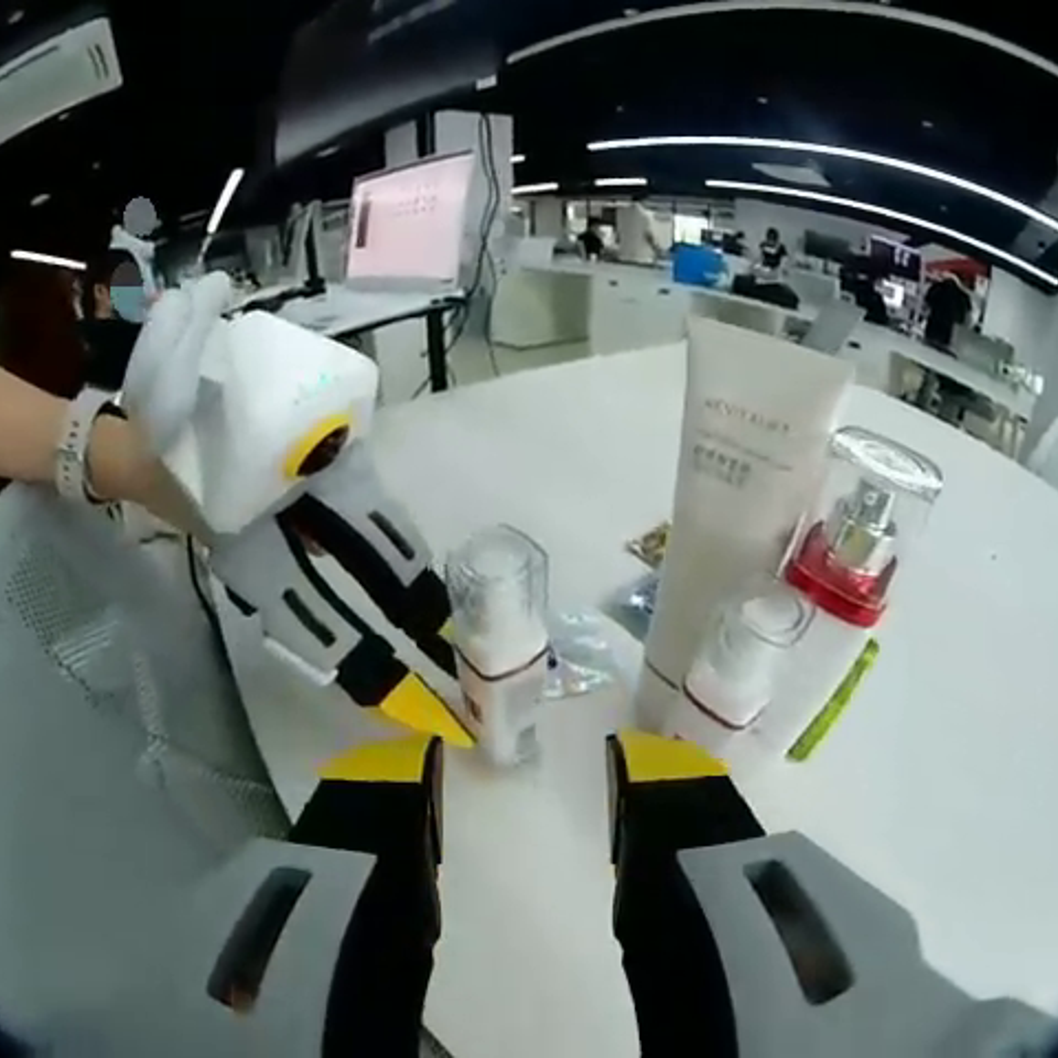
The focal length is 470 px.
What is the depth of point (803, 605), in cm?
12.2
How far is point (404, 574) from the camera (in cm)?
19.8
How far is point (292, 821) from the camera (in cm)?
17.0
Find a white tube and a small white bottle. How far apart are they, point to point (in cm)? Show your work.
White tube: pixel (765, 395), depth: about 13.0 cm
Small white bottle: pixel (497, 574), depth: about 13.9 cm
Offset across the image: about 10.1 cm
Depth offset = 13.9 - 13.0 = 0.9 cm
Straight-line distance = sqrt(offset across the image^2 + depth offset^2) = sqrt(10.1^2 + 0.9^2) = 10.1 cm
